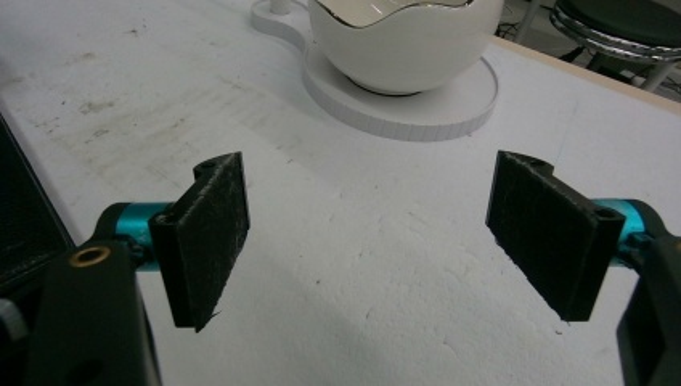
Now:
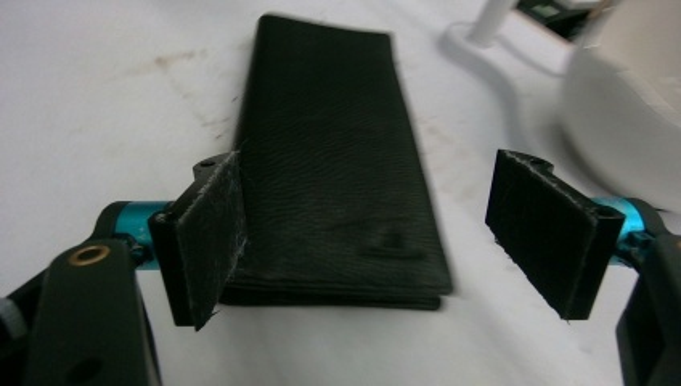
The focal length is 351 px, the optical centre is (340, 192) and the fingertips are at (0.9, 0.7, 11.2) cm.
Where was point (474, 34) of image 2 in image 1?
[273, 6]
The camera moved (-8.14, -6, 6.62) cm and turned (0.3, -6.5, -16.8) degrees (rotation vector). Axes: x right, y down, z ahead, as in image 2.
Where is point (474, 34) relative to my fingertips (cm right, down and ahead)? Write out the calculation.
Same point in image 1: (273, 6)
Lens distortion: small
With the camera's turn undone = (273, 6) rotated by (-0.3, 6.5, 16.8) degrees = (369, 4)
Disparity in x = 369 - 474 = -105 px
Pixels from centre = 369 - 340 = 29 px
Depth = (focal length * move right - pixels from centre * move ahead) / disparity = (351 * (-8.14) - 29 * 6.62) / (-105) = (-2857.14 - 191.98) / (-105) = -3049.12 / (-105) = 29.0 cm
Right of the camera: about 11.2 cm
Down from the camera: about -13.2 cm
Offset = (right, down, depth) - fingertips = (11.2, -13.2, 29.0) - (0.9, 0.7, 11.2) = (10.3, -13.9, 17.8) cm
Is that point where the fingertips would close? no
